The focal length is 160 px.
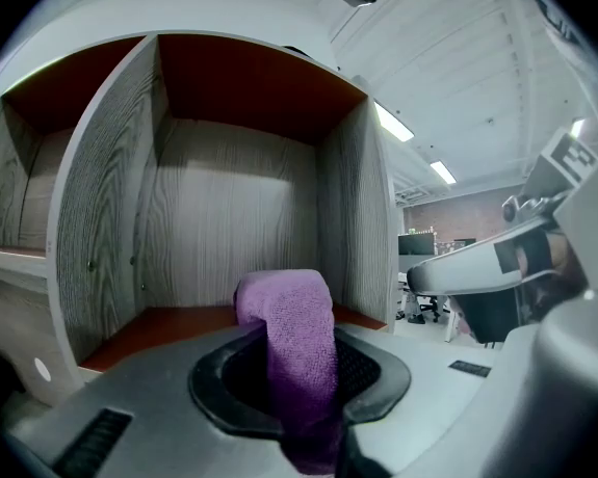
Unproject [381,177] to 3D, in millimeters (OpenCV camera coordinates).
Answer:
(86, -65, 148)

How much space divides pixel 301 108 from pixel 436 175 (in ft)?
14.342

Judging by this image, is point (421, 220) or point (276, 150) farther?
point (421, 220)

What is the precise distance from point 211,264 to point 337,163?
223mm

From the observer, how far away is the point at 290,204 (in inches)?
9.42

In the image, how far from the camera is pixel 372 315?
5.86 inches

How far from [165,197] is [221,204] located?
74 mm

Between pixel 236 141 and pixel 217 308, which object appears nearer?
pixel 217 308

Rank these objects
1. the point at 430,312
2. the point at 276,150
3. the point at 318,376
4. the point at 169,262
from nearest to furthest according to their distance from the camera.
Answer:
1. the point at 318,376
2. the point at 169,262
3. the point at 276,150
4. the point at 430,312

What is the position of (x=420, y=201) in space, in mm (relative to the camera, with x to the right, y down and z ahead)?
(3559, -1117, 3876)

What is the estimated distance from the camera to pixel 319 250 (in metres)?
0.251

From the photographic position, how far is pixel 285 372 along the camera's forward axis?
0.235 feet

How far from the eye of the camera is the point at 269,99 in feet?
0.539

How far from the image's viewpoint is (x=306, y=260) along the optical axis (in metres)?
0.244

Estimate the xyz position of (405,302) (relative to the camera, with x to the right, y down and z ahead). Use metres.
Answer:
(1.782, 1.071, 2.239)

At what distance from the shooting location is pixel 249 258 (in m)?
0.207

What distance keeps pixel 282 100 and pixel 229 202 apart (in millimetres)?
156

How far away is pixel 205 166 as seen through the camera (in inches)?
7.34

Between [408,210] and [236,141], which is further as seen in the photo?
[408,210]

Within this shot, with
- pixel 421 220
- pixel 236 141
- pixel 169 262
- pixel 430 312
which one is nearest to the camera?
pixel 169 262

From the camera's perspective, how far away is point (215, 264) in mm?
187

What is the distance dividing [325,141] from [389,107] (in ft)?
7.700

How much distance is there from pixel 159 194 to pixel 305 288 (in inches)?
8.39
